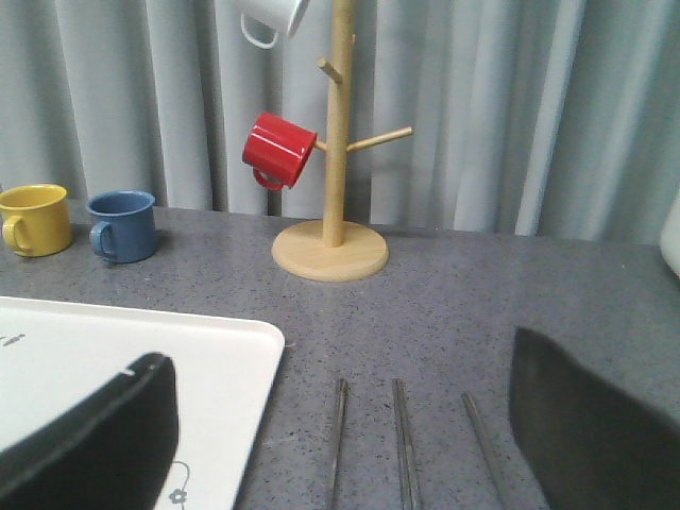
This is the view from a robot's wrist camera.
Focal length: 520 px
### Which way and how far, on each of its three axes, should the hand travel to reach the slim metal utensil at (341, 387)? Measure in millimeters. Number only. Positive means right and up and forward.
(-1, -207, 285)

